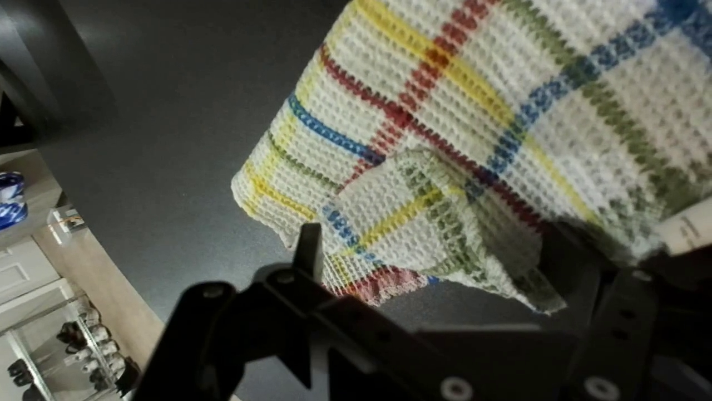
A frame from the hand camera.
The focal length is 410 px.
What's the z-distance of the cloth at (411, 116) from the camera? In cm, please. No need to be exact.
Answer:
17 cm.
Taking depth into account, what's the distance between the surface at (20, 282) and the surface at (670, 175)? In cm, please. No need to be exact.
Answer:
448 cm.
Who's closer to the camera, the surface at (20, 282) or the surface at (144, 172)?
Answer:
The surface at (144, 172).
For this image, determine the depth of the surface at (421, 346). In cm, please. No need to be exact.
Answer:
8 cm.
